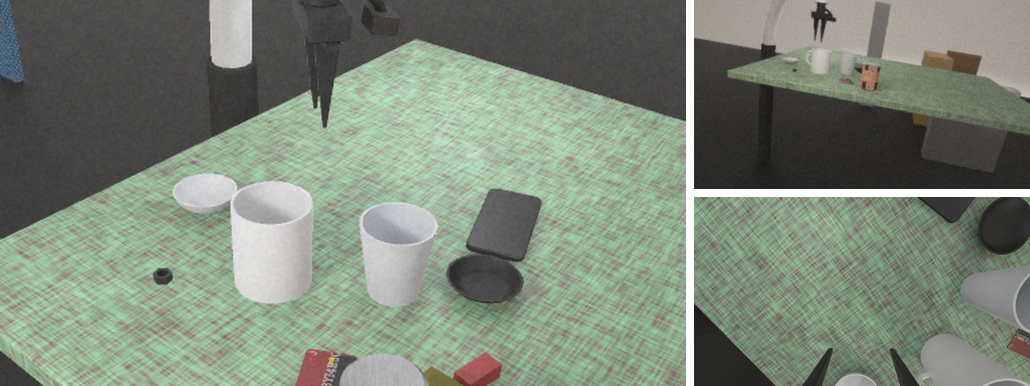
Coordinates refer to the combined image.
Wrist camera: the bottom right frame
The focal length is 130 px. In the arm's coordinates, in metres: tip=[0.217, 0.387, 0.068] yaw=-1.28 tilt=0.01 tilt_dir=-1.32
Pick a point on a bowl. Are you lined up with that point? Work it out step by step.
Bowl: at (1005, 225)
Spot straight below the gripper: (860, 311)
Offset right in the picture ≈ 0.245 m
Offset up in the picture ≈ 0.152 m
Picture right, in the arm's axes = (cos(yaw), sin(yaw)) = (cos(-1.28), sin(-1.28)) = (0.287, -0.958)
Picture up, in the arm's axes = (-sin(yaw), cos(yaw)) = (0.958, 0.287)
Move = offset right × picture right + offset up × picture up = 0.245 × (0.287, -0.958) + 0.152 × (0.958, 0.287) = (0.216, -0.191) m
Target = tip + move = (0.217, 0.387) + (0.216, -0.191) = (0.433, 0.196) m
Distance to move = √(0.216² + (-0.191)²) = 0.288 m
Lined up (within 0.02 m)? 0.288 ≥ 0.02, so no
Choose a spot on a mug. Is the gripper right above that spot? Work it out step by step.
Mug: at (962, 365)
Spot straight below the gripper: (860, 311)
Offset right in the picture ≈ 0.139 m
Offset up in the picture ≈ -0.053 m
Picture right, in the arm's axes = (cos(yaw), sin(yaw)) = (cos(-1.28), sin(-1.28)) = (0.287, -0.958)
Picture up, in the arm's axes = (-sin(yaw), cos(yaw)) = (0.958, 0.287)
Move = offset right × picture right + offset up × picture up = 0.139 × (0.287, -0.958) + (-0.053) × (0.958, 0.287) = (-0.011, -0.148) m
Target = tip + move = (0.217, 0.387) + (-0.011, -0.148) = (0.206, 0.239) m
Distance to move = √((-0.011)² + (-0.148)²) = 0.148 m
Lined up (within 0.02 m)? 0.148 ≥ 0.02, so no
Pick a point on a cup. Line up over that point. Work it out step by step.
Cup: at (1001, 294)
Spot straight below the gripper: (860, 311)
Offset right in the picture ≈ 0.174 m
Offset up in the picture ≈ 0.046 m
Picture right, in the arm's axes = (cos(yaw), sin(yaw)) = (cos(-1.28), sin(-1.28)) = (0.287, -0.958)
Picture up, in the arm's axes = (-sin(yaw), cos(yaw)) = (0.958, 0.287)
Move = offset right × picture right + offset up × picture up = 0.174 × (0.287, -0.958) + 0.046 × (0.958, 0.287) = (0.094, -0.153) m
Target = tip + move = (0.217, 0.387) + (0.094, -0.153) = (0.311, 0.234) m
Distance to move = √(0.094² + (-0.153)²) = 0.180 m
Already lined up (within 0.02 m)? 0.180 ≥ 0.02, so no
